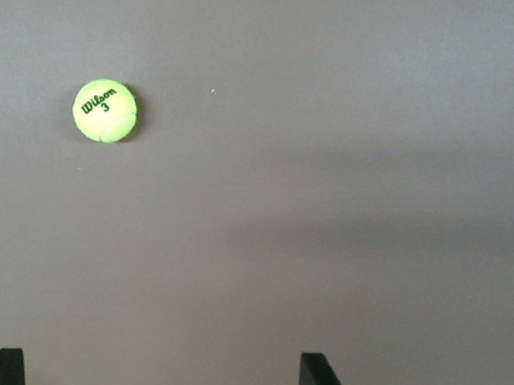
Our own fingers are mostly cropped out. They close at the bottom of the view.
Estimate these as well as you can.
Question: What is the Euclidean distance from the gripper fingertips to the ball at (x=103, y=110)? Reply in plain English.
Answer: Distance is 373 millimeters.

